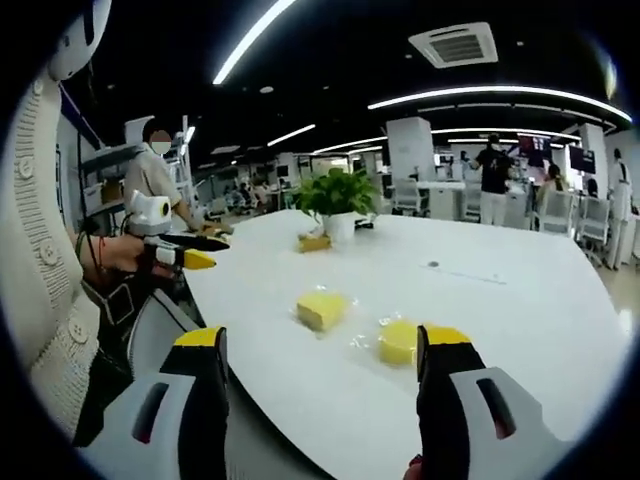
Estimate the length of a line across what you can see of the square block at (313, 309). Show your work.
Real span ≈ 10.4 cm
Edges: (296, 306), (343, 316)
Span in the image = sqrt((343 - 296)^2 + (316 - 306)^2) = 48 px
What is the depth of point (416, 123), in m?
4.519
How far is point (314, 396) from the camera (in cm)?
25.2
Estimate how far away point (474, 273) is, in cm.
49.2
